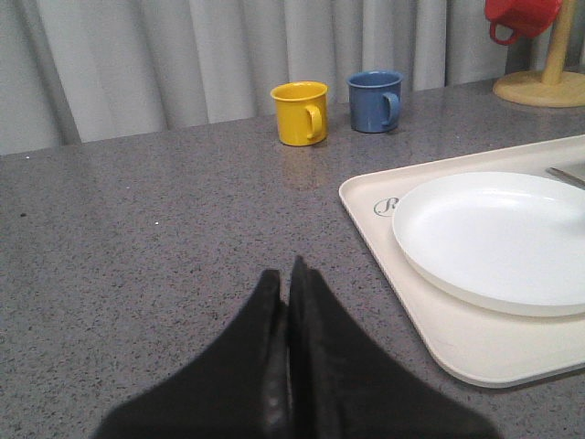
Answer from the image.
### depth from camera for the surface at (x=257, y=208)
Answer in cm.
It's roughly 47.4 cm from the lens.

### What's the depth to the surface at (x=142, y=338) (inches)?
About 12.9 in from the camera.

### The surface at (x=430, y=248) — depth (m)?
Depth: 0.382 m.

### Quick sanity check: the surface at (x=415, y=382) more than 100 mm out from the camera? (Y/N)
N.

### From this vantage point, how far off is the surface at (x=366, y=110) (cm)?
It's 61.0 cm away.

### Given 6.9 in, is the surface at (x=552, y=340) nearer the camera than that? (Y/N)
N.

